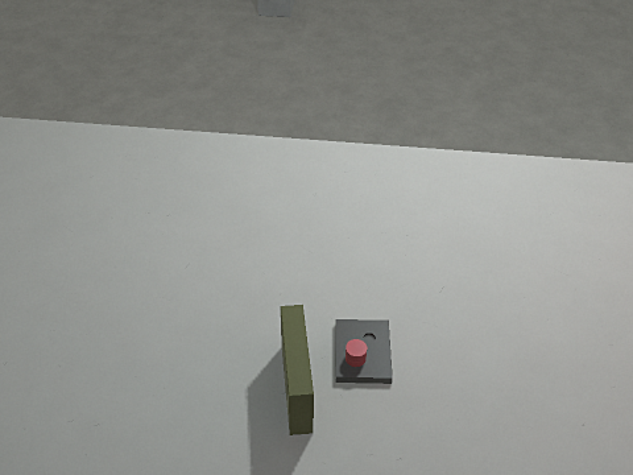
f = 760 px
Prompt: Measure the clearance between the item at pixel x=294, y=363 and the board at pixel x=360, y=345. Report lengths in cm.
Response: ~2.9cm

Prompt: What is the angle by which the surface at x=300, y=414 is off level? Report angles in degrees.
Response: ~90 degrees

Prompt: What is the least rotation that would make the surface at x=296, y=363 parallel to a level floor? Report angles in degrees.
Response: ~0 degrees

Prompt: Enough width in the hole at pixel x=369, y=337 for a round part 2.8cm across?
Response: No

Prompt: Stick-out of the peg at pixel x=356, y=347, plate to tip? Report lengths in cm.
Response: ~1.9cm

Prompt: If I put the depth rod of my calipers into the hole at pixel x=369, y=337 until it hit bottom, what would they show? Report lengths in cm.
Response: ~0.3cm

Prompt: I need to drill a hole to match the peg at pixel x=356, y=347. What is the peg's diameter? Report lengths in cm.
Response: ~2.2cm

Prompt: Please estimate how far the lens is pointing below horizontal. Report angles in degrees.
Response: ~46 degrees

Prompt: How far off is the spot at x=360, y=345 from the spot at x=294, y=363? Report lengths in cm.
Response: ~9.5cm

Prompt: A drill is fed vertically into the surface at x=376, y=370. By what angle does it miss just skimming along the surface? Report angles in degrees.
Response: ~90 degrees

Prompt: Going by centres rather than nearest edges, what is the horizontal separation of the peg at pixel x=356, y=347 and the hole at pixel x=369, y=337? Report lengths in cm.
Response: ~3.1cm

